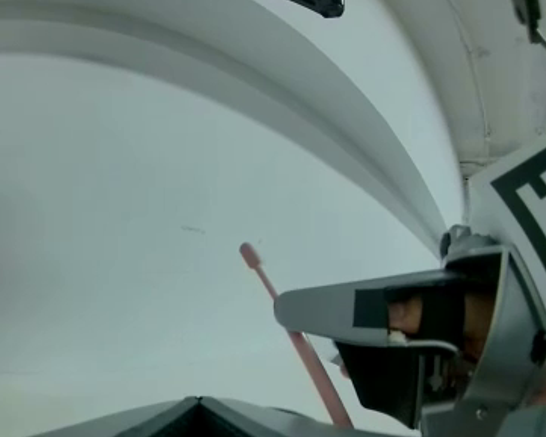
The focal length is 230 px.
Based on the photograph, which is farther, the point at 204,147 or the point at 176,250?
the point at 204,147

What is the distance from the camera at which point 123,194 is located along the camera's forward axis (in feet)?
1.10

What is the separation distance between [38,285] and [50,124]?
0.27 meters

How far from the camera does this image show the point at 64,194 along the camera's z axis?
267 mm

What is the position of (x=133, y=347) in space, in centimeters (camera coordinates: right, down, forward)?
(-24.4, 22.8, 31.2)

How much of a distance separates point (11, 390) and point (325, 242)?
837 millimetres

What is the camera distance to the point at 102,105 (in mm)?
322

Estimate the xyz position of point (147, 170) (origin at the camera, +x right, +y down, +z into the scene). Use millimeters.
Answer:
(-213, -97, 372)

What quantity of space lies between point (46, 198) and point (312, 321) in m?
0.39

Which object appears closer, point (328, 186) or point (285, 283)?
point (285, 283)

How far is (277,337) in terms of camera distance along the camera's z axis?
58.4 cm

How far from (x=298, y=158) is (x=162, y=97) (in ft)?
1.25

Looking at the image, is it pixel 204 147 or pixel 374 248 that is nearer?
pixel 204 147

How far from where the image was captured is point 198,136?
0.45 meters

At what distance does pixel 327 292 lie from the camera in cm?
13.1

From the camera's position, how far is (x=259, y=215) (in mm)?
550

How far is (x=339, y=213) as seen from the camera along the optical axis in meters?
0.81
